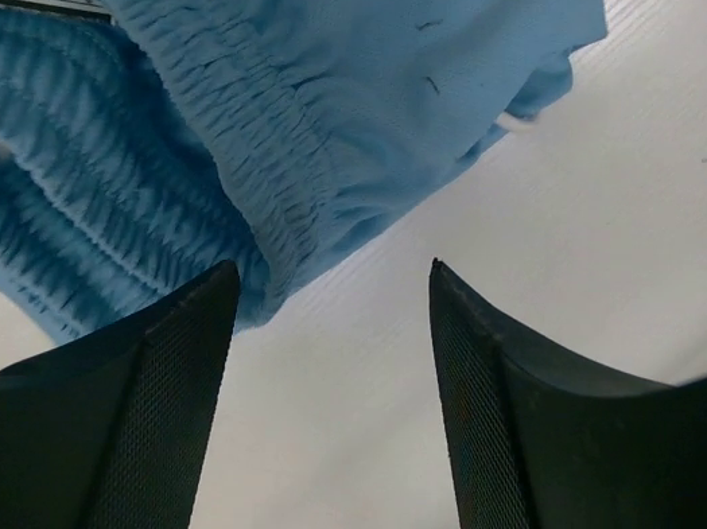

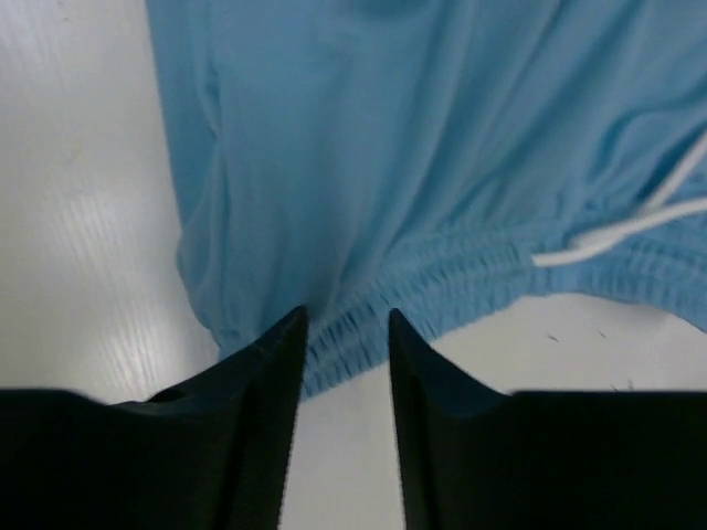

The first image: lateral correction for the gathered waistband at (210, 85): 33 millimetres left
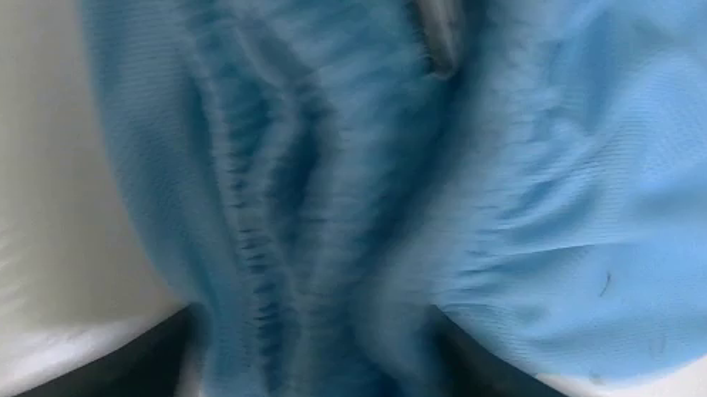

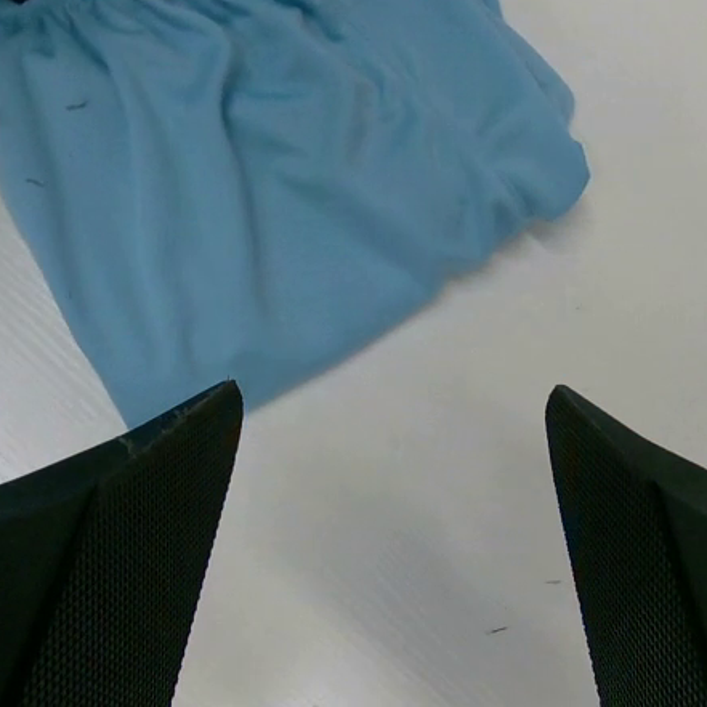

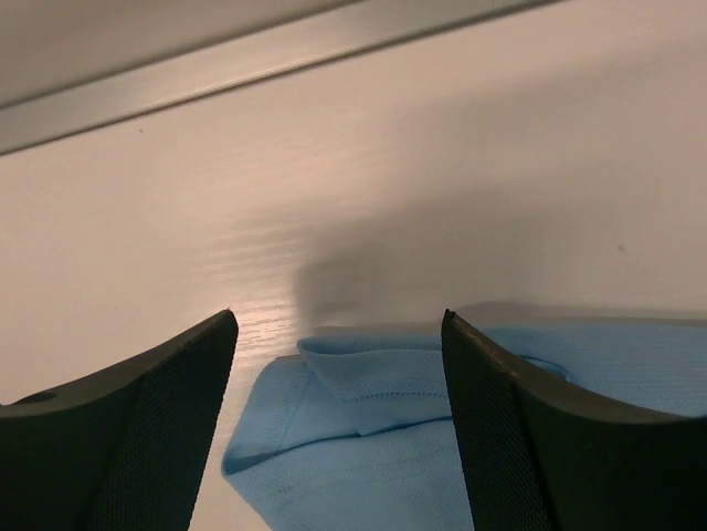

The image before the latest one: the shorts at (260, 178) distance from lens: 291 millimetres
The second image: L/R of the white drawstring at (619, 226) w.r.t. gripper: right
